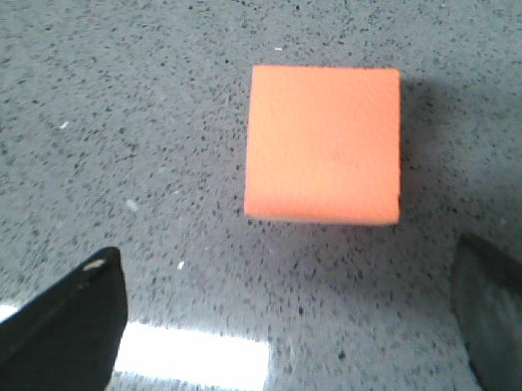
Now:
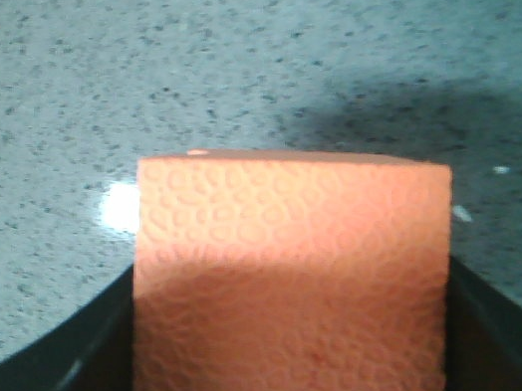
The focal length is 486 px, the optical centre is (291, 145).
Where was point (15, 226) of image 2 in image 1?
out of view
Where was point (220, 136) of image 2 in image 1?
out of view
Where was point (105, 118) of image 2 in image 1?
out of view
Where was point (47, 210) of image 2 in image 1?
out of view
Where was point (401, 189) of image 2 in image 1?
moved
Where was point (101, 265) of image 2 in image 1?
out of view
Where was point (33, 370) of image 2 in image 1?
on the gripper
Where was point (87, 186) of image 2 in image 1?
out of view
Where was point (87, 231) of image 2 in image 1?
out of view
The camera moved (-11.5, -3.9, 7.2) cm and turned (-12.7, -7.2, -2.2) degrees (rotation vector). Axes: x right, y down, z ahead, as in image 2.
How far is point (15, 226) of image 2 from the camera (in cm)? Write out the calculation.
Match in image 1: out of view, so can't triangulate
Depth by eye ≈ 20.9 cm
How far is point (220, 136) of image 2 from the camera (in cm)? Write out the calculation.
Match in image 1: out of view, so can't triangulate
Depth by eye ≈ 19.5 cm
